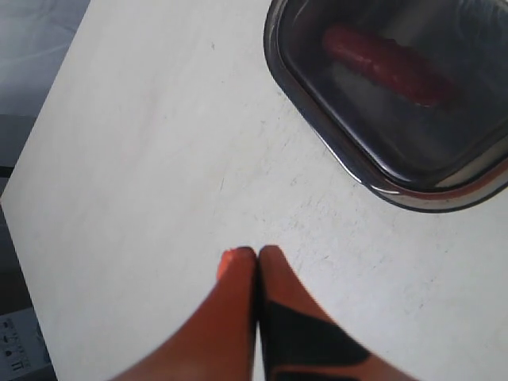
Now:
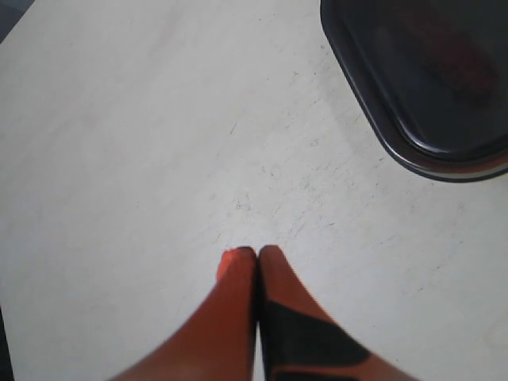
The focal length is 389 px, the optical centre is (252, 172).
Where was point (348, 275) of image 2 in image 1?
[353, 305]
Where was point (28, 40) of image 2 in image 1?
[42, 142]
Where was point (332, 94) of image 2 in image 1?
[298, 134]
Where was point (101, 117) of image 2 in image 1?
[111, 198]
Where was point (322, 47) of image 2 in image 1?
[279, 93]
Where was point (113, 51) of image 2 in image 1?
[110, 137]
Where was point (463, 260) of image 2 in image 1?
[452, 269]
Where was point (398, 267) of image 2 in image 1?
[395, 288]
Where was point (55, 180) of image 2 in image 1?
[85, 264]
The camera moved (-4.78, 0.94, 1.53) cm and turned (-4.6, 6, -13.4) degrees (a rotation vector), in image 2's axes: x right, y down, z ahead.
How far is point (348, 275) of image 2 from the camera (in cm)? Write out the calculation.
In image 1: (353, 305)
Lens distortion: small
With the camera's turn undone = (353, 305) rotated by (4.6, -6, 13.4) degrees = (281, 283)
Disparity in x = 281 - 348 = -67 px
Pixels from centre = 281 - 252 = 29 px
Depth = (focal length × move right - pixels from centre × move ahead) / disparity = (389 × (-4.78) - 29 × 1.53) / (-67) = (-1859.42 - 44.37) / (-67) = -1903.79 / (-67) = 28.4 cm
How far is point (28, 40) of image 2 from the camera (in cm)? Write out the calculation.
In image 1: (42, 142)
Lens distortion: small
With the camera's turn undone = (42, 142) rotated by (4.6, -6, 13.4) degrees = (0, 51)
Disparity in x = 0 - 28 = -28 px
Pixels from centre = 0 - 252 = -252 px
Depth = (focal length × move right - pixels from centre × move ahead) / disparity = (389 × (-4.78) - (-252) × 1.53) / (-28) = (-1859.42 - (-385.56)) / (-28) = -1473.86 / (-28) = 52.6 cm
